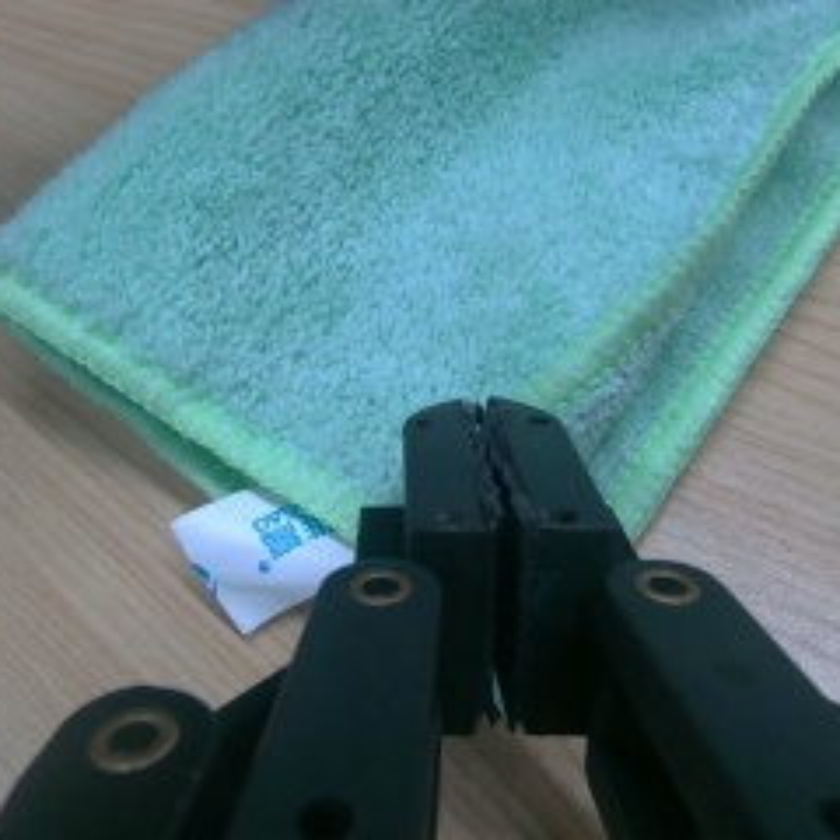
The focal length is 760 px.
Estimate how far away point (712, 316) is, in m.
0.11
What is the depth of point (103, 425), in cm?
14.4
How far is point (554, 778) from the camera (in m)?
0.09
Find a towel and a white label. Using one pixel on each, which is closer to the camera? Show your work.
Towel: pixel (460, 211), depth ~ 14.2 cm
White label: pixel (257, 558), depth ~ 9.6 cm
Compare the depths: 9.6 < 14.2
Closer to the camera: white label
